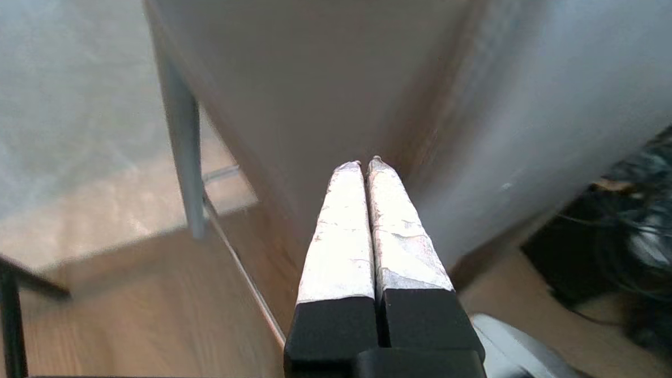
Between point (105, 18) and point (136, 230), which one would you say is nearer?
point (136, 230)

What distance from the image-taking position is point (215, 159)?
1.022 meters

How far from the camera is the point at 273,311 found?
823 millimetres

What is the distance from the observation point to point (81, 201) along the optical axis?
85.4 centimetres

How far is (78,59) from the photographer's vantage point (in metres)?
1.112

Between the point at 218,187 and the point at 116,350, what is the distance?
435 millimetres

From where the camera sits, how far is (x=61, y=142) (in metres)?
0.934

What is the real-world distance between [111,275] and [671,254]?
3.676 feet

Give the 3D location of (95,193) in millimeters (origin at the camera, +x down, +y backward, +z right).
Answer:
(10, -873, -581)

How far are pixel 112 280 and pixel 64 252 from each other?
12.6 cm

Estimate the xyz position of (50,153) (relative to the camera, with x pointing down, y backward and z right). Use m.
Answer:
(-0.089, -0.906, -0.719)

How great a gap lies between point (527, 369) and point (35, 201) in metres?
1.051

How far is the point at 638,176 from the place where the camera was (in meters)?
0.736

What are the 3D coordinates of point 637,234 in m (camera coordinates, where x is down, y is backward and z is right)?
(0.090, -0.729, 0.594)

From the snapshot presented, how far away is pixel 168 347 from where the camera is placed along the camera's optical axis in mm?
725

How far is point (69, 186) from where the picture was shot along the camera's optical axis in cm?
86.8

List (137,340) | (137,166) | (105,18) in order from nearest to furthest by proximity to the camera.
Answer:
1. (137,340)
2. (137,166)
3. (105,18)

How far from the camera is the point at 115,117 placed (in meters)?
1.017

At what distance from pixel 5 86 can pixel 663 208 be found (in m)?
1.595

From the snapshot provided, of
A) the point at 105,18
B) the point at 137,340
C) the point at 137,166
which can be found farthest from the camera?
the point at 105,18

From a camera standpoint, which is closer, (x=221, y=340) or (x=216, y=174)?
(x=221, y=340)

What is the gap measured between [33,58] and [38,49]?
0.041 meters
